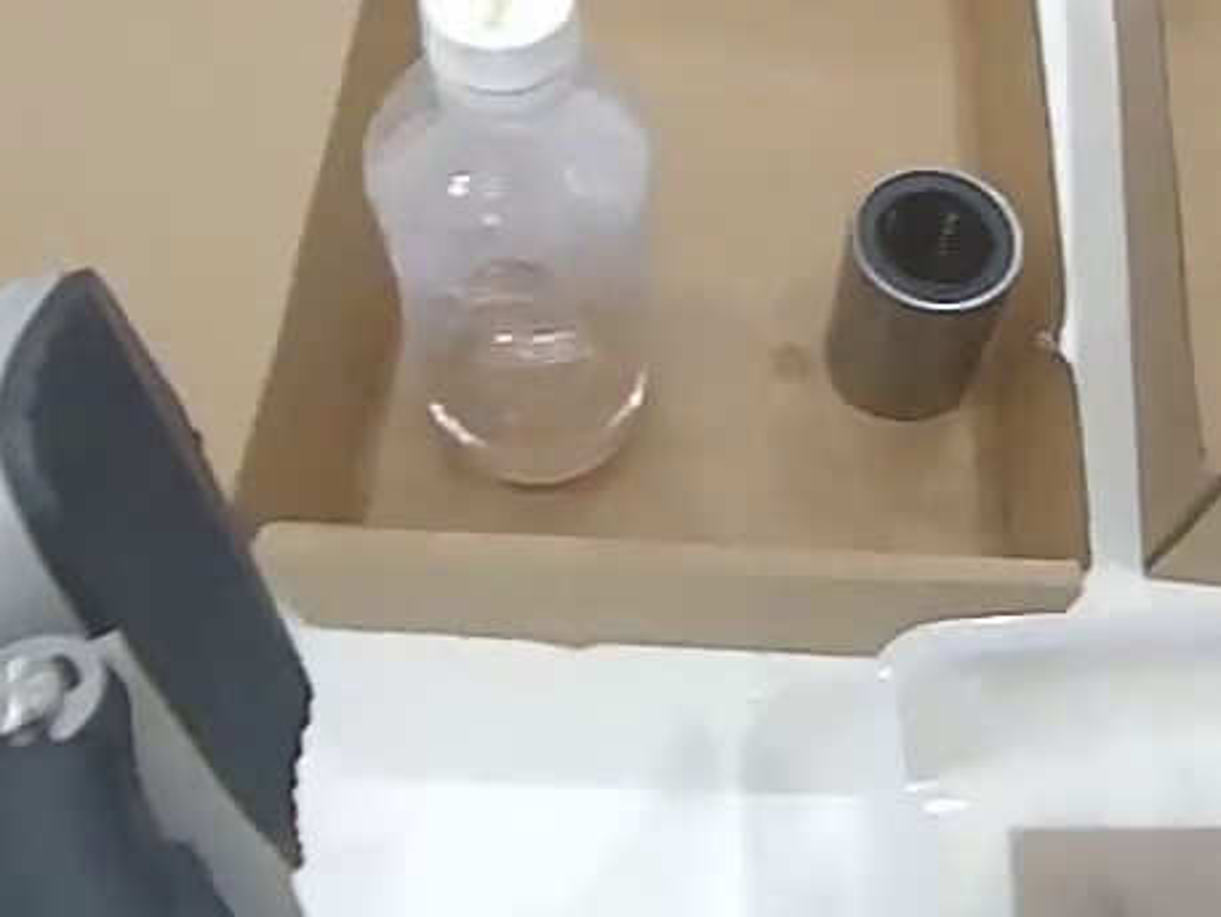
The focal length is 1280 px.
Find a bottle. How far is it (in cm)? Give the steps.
Location: (497, 161)
Endpoints: (377, 214), (643, 214)
Size in the image = 643 − 377 = 266 px
Actual size ≈ 6.0 cm
Depth = focal length × actual size ÷ size in the image = 1280 × 6.0 ÷ 266 = 28.9 cm
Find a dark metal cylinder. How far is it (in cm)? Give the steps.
Location: (934, 249)
Endpoints: (879, 415), (959, 175)
Size in the image = √((959 − 879)² + (415 − 175)²) = 253 px
Actual size ≈ 8.0 cm
Depth = focal length × actual size ÷ size in the image = 1280 × 8.0 ÷ 253 = 40.5 cm
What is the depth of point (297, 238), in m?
0.353
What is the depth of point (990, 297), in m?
0.359
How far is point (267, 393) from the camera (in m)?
0.331
